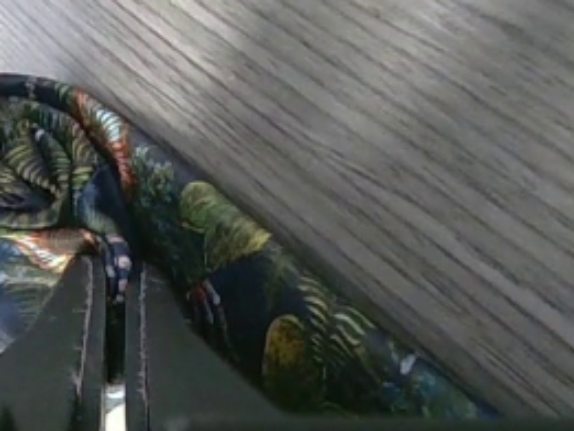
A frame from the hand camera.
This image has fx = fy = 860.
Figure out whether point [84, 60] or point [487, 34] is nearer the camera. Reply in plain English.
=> That would be point [487, 34].
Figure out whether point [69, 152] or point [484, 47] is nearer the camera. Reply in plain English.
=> That would be point [484, 47].
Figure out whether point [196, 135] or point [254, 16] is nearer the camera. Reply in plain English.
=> That would be point [254, 16].
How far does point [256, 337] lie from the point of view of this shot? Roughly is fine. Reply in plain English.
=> Point [256, 337] sits about 13 cm away.
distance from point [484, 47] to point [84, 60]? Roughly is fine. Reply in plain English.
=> 8 cm or so.
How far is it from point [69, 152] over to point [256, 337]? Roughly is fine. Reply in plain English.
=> Best guess: 5 cm.
